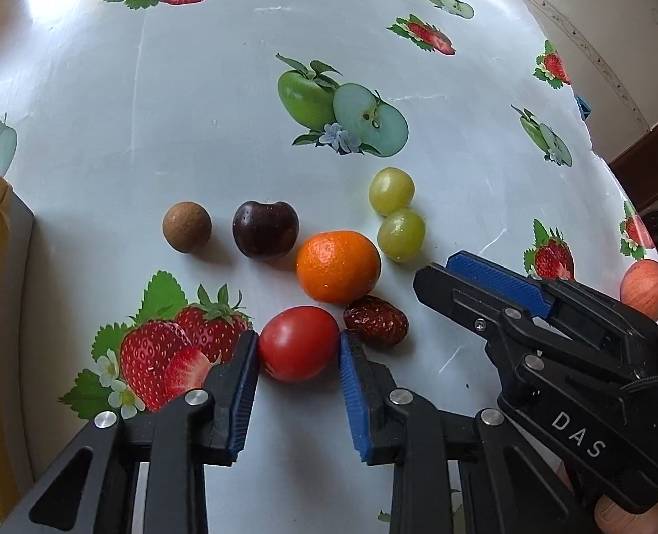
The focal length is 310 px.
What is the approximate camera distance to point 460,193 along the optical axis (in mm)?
192

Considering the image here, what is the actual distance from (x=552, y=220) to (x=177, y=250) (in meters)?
0.278

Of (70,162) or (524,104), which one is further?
(524,104)

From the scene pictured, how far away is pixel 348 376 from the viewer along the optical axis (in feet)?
0.335

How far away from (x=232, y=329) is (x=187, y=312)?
2.1 cm

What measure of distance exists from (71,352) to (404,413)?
0.135 m

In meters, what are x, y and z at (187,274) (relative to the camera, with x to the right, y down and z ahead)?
(-0.063, 0.004, 0.127)

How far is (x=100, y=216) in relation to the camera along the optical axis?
0.117 m

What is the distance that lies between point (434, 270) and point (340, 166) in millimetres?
80

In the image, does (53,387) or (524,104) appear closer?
(53,387)

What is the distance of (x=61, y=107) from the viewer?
4.25 inches

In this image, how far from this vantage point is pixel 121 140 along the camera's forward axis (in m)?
0.123

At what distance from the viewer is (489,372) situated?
154 millimetres

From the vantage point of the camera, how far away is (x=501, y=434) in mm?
62

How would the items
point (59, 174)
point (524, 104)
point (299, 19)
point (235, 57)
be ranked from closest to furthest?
1. point (59, 174)
2. point (235, 57)
3. point (299, 19)
4. point (524, 104)

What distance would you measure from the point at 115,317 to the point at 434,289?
0.139 metres

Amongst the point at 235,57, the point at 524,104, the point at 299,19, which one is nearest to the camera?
the point at 235,57

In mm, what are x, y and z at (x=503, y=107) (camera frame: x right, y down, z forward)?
(187, -162, 253)

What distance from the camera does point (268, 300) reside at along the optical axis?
13.6 cm

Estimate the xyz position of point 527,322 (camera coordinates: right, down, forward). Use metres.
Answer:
(0.071, 0.020, 0.092)

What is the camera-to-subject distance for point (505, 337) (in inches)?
3.64

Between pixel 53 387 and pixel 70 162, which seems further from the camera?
pixel 70 162

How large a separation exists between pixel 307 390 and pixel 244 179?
0.105 metres
